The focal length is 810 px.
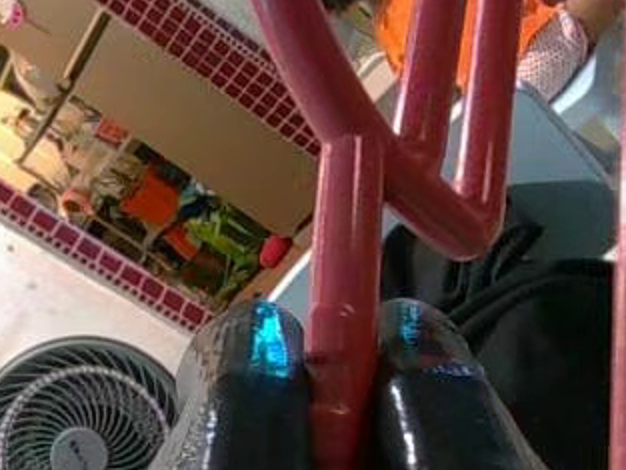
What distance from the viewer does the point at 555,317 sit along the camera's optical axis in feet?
1.717

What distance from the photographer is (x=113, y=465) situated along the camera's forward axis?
84.7cm

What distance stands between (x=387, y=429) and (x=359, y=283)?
0.017m

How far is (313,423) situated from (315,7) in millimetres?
46

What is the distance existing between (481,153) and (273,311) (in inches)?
1.79

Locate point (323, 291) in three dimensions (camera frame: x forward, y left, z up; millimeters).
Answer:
(82, -1, -6)

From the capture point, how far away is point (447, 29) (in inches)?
4.44

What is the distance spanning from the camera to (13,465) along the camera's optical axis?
838mm

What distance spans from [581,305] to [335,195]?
1.561 feet

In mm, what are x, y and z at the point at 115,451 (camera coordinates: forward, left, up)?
(856, 216, -236)

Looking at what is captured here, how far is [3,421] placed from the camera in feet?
2.763

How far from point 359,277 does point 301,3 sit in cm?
3.2

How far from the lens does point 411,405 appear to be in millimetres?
70

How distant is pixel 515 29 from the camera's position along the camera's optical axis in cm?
13.1

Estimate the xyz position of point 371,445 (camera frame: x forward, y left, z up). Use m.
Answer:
(0.074, -0.005, -0.019)

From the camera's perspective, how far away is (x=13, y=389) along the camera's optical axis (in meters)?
0.846

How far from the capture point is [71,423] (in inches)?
33.69
